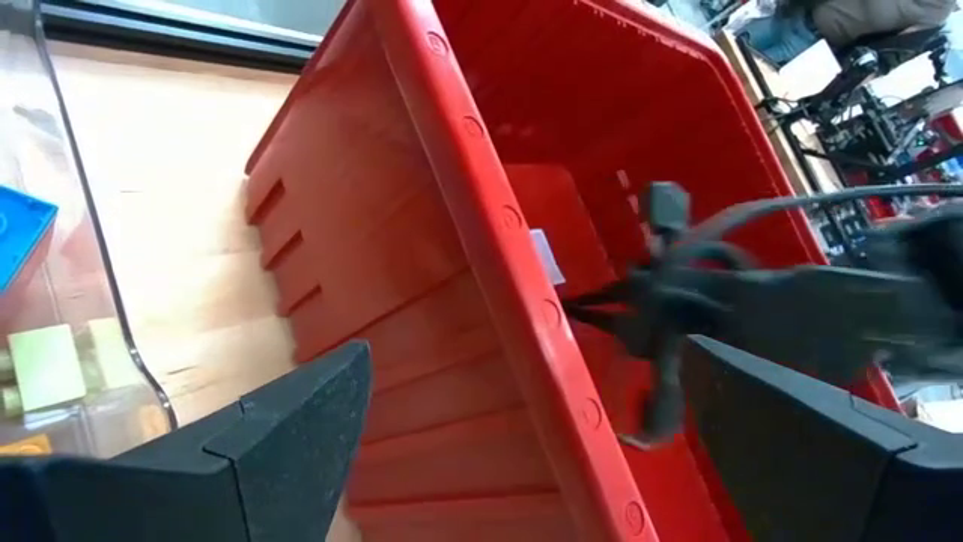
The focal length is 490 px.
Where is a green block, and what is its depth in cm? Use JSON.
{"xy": [45, 356], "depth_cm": 22.3}
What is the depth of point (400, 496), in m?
0.237
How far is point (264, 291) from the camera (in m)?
0.302
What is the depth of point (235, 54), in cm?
34.7
